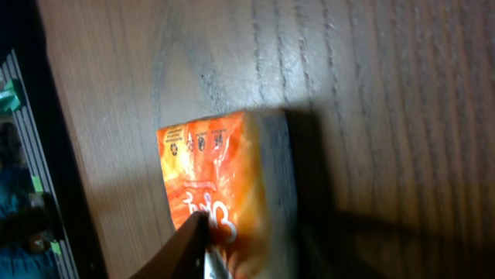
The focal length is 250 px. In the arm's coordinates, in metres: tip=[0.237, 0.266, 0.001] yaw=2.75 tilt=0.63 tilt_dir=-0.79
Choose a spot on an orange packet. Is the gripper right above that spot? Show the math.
Orange packet: at (220, 178)
Where the gripper would land: (244, 230)
Offset right in the picture ≈ 0.003 m
Offset up in the picture ≈ 0.027 m
Picture right, in the arm's axes = (cos(yaw), sin(yaw)) = (cos(2.75), sin(2.75)) = (-0.924, 0.382)
Picture up, in the arm's axes = (-sin(yaw), cos(yaw)) = (-0.382, -0.924)
Move = offset right * picture right + offset up * picture up = 0.003 * (-0.924, 0.382) + 0.027 * (-0.382, -0.924) = (-0.013, -0.024) m
Target = tip + move = (0.237, 0.266) + (-0.013, -0.024) = (0.224, 0.242) m
Distance to move = sqrt((-0.013)^2 + (-0.024)^2) = 0.027 m
Lined up (within 0.02 m)? 0.027 >= 0.02, so no
